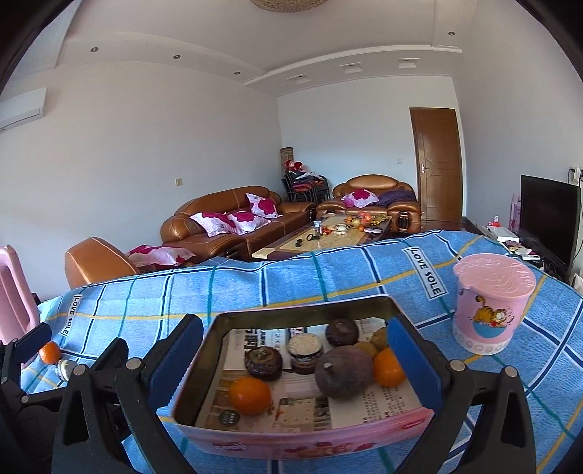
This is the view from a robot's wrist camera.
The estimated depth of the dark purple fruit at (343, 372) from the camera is 14.9 centimeters.
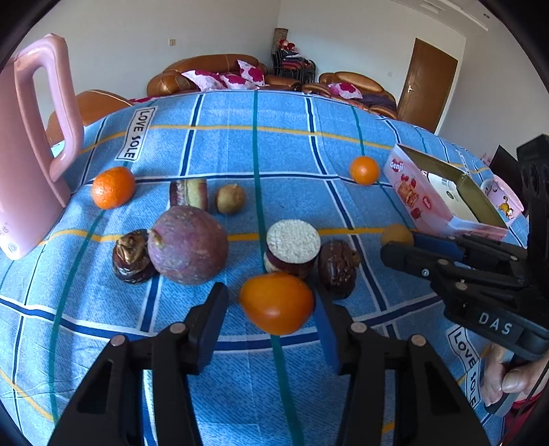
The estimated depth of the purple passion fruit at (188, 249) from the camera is 10.1 centimeters.
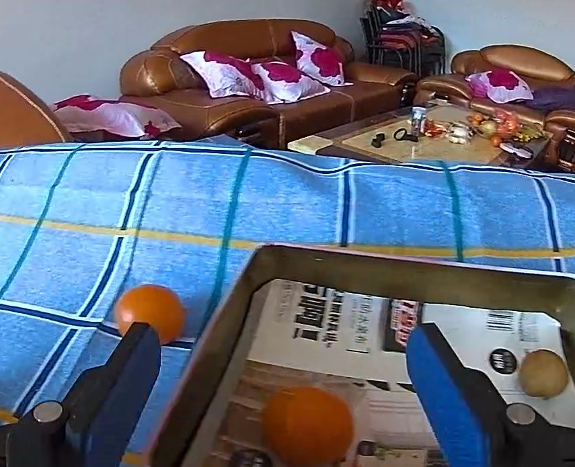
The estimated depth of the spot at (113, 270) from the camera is 26.9 centimeters.
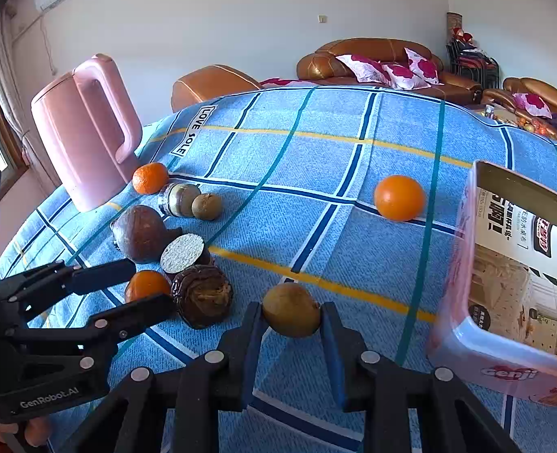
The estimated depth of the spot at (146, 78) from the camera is 161.3 centimeters.
